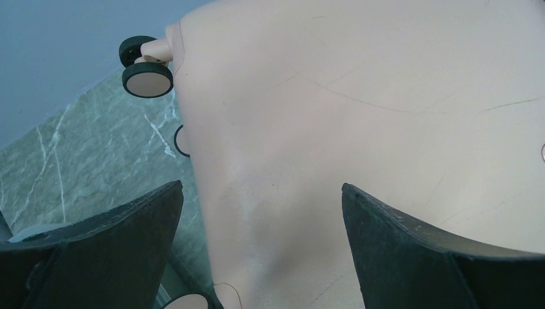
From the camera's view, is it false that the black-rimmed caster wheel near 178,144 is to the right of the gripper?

yes

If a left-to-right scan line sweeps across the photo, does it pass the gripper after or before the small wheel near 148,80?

after

